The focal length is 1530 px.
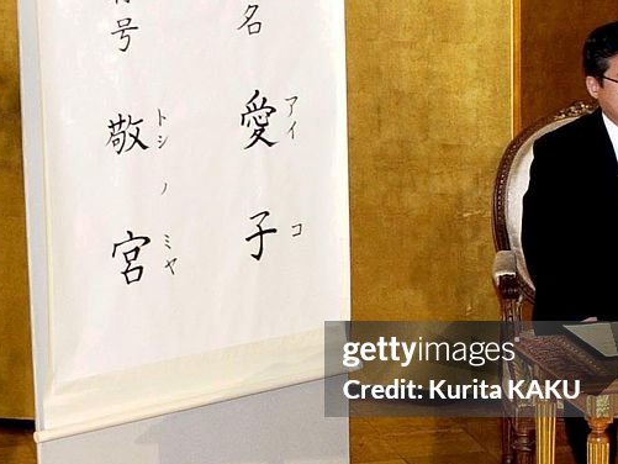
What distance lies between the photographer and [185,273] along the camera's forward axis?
3267 millimetres

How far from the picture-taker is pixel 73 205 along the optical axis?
307cm

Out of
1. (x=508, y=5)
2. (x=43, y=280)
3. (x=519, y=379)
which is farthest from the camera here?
(x=508, y=5)

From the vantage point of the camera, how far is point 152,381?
3.26 m

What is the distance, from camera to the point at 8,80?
4235 millimetres

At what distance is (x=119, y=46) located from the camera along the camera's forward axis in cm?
308

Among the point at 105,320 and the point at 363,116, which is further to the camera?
the point at 363,116

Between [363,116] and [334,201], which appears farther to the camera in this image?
[363,116]

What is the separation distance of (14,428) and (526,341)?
5.63ft

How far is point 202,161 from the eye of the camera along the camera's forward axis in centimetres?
326

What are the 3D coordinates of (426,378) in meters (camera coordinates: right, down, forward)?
(0.36, 0.45, 4.80)

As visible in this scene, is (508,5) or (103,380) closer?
(103,380)

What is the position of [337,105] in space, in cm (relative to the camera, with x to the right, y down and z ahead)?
(6, -29, 347)

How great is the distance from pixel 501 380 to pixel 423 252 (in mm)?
445

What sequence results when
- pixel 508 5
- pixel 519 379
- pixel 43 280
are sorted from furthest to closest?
pixel 508 5, pixel 519 379, pixel 43 280

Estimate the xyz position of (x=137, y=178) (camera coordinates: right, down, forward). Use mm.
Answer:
(-354, -111, 3149)

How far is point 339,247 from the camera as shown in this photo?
138 inches

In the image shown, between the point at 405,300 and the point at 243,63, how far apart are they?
1551 mm

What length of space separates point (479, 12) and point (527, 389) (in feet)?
4.38

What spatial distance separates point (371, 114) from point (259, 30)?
1304 mm

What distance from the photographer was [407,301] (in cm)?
467

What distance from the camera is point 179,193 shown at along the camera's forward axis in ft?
10.6

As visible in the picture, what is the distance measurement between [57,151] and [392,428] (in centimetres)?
179
